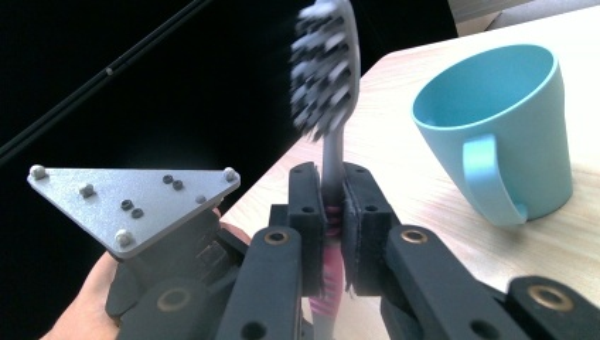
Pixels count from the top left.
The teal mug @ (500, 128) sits 0.168 meters from the camera.
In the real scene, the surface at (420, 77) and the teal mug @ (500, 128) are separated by 0.339 meters, point to point.
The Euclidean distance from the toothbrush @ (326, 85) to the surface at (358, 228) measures 0.038 meters.
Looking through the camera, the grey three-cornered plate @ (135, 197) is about 0.138 meters away.
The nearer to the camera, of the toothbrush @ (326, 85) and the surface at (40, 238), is the toothbrush @ (326, 85).
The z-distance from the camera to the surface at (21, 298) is 0.986 meters.
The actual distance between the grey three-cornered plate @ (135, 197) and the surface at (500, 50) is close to 0.247 meters.
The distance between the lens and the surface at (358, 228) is 0.079 meters.
